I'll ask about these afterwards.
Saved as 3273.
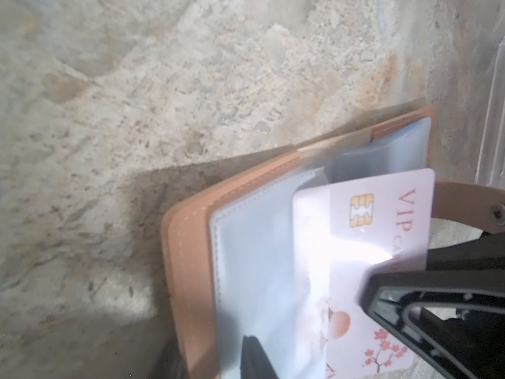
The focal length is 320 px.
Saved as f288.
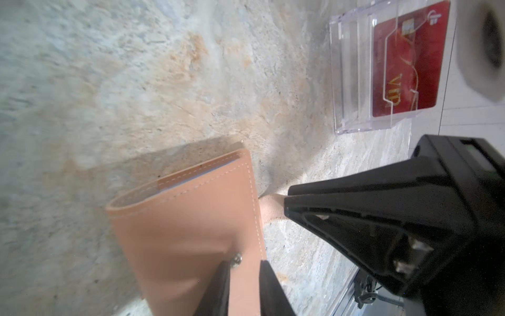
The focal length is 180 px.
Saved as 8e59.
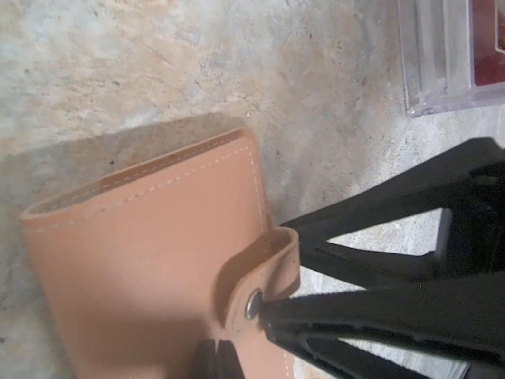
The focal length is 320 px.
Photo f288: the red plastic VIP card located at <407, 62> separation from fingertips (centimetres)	22.4
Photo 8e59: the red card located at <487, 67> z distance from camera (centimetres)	17.8
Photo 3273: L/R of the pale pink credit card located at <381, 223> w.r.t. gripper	right
